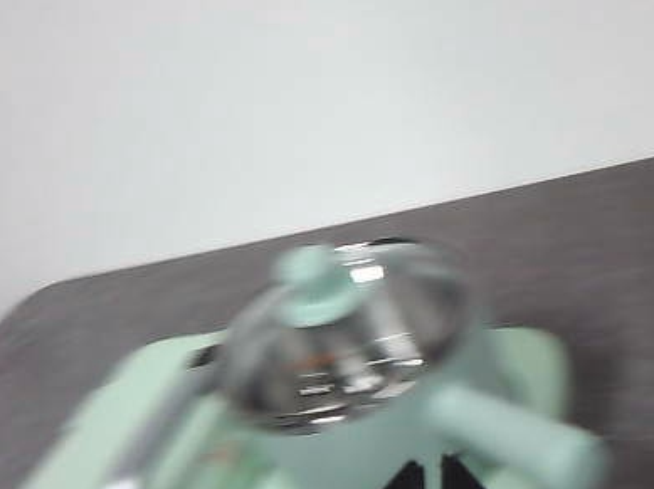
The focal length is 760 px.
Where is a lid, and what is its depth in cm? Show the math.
Pixel: (353, 321)
Edge pixels: (226, 393), (450, 259)
Span in pixels = sqrt((450 - 226)**2 + (393 - 259)**2) = 261 px
True span ~ 14.5 cm
Depth = focal length * true span / span in pixels = 760 * 14.5 / 261 = 42.2 cm
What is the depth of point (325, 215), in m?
0.898
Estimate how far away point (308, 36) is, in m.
0.769
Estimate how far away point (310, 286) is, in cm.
39.0
